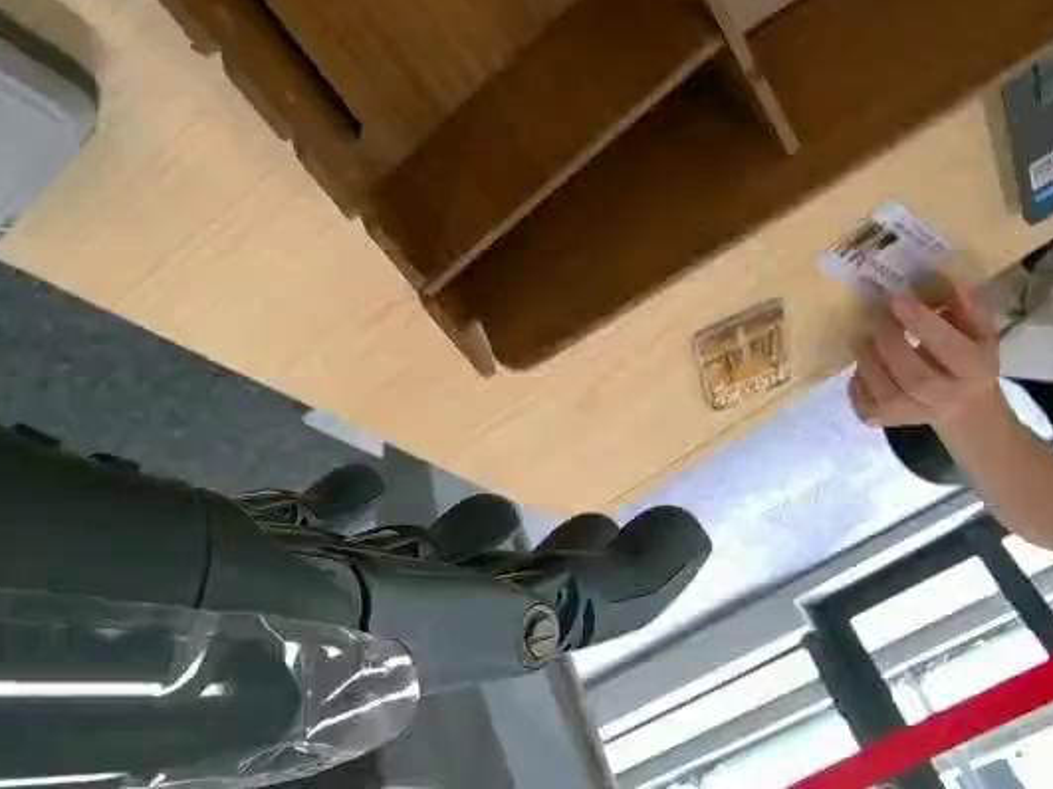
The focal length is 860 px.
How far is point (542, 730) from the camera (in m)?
1.27
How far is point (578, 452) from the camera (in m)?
0.56
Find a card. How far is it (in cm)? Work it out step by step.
Position in the image: (893, 248)
Endpoints: (850, 287), (924, 224)
Size in pixels = √((924 − 850)² + (287 − 224)²) = 97 px
Actual size ≈ 5.5 cm
Depth = focal length × actual size / size in pixels = 860 × 5.5 / 97 = 48.8 cm
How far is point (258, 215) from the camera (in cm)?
35.0
